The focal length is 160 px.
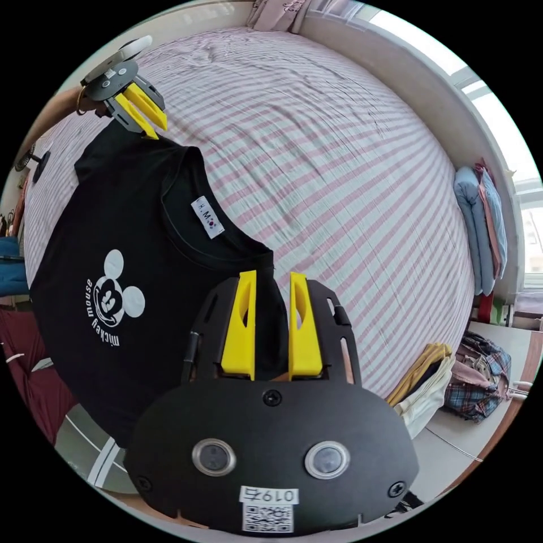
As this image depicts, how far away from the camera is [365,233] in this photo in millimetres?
293

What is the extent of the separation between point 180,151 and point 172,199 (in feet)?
0.35

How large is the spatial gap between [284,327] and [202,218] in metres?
0.23

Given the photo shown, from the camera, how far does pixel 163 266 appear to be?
0.23m

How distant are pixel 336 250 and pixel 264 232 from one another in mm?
138

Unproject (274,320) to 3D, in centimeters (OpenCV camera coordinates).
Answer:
(0.2, 7.7, 26.9)

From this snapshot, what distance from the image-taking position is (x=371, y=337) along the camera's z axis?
0.30m

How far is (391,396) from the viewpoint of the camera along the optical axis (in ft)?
1.04

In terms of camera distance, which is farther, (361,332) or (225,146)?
(361,332)

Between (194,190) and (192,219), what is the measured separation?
5.7cm

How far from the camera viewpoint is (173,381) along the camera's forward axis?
233 mm

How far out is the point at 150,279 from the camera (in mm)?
232

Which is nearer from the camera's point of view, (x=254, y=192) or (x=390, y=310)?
(x=254, y=192)

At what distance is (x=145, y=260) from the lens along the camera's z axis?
23.0 cm

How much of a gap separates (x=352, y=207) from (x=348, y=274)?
13.9 cm

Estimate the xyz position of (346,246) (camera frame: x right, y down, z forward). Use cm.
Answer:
(14.2, -5.8, 28.5)

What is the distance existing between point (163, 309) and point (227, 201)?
0.724 feet

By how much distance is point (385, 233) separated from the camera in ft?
0.99

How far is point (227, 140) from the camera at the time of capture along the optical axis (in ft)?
0.80

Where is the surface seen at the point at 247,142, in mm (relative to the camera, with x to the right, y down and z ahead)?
(-53, -269, 250)
